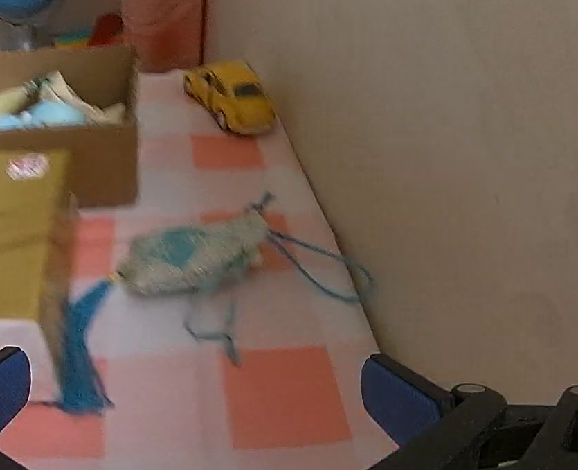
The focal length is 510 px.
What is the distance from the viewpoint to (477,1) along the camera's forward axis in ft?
0.61

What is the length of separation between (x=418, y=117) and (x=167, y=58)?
0.75m

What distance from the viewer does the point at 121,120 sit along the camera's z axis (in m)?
0.35

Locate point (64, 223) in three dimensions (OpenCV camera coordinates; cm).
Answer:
(-11.7, -0.6, 25.4)

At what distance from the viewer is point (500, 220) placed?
0.19 metres

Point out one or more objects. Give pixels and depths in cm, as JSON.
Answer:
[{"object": "blue tassel", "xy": [81, 357], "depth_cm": 23.1}, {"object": "yellow toy car", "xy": [230, 97], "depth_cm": 42.0}, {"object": "wall", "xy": [527, 107], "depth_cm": 16.6}, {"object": "blue-and-cream knitted pouch", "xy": [195, 260], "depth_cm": 26.6}, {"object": "cardboard box", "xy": [105, 170], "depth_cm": 30.6}]

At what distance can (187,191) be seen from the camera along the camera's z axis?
1.162 ft

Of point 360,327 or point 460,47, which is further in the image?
point 360,327

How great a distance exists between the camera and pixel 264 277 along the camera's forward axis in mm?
297

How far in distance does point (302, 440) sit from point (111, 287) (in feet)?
0.44

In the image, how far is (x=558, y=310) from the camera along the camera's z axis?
0.512ft

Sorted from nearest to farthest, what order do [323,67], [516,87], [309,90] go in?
[516,87], [323,67], [309,90]

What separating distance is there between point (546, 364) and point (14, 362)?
0.16m

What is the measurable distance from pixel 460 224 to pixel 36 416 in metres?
0.20

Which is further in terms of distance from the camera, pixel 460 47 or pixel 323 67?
pixel 323 67

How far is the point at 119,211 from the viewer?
1.070ft

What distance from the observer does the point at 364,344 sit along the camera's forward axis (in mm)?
269

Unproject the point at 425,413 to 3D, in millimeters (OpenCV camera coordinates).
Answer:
(28, 35, 97)
